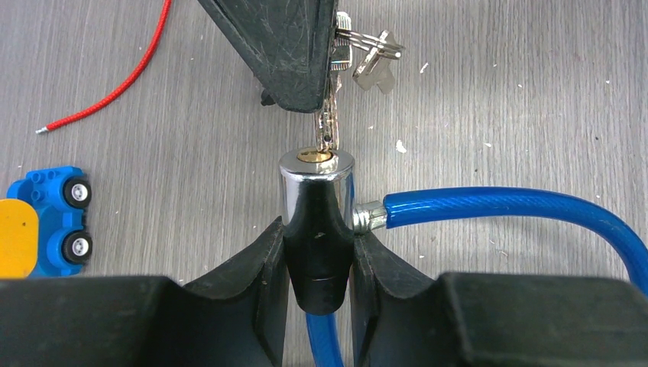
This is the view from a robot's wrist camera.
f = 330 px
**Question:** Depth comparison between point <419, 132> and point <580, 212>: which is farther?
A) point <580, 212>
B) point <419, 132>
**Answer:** B

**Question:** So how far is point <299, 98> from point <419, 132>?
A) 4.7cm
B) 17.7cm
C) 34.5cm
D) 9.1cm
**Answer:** B

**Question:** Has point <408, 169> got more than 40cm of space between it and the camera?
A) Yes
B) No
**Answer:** B

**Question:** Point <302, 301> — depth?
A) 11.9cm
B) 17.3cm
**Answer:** A

